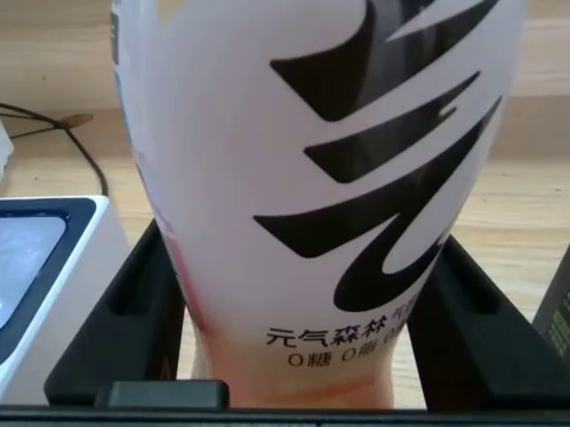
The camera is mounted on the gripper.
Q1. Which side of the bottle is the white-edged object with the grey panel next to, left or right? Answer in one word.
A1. Left

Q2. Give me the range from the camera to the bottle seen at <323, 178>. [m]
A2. Approximately 0.056 m

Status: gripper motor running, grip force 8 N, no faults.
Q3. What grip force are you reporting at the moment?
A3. My reported grip force is 8 N.

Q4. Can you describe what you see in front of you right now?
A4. A white bottle with bold black brush-style lettering and smaller Chinese text fills the middle of my view, with black gripper parts around its lower end. Behind it is a pale wooden surface, with a white-edged object and a thin dark cable also in view.

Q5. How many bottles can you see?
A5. Just one

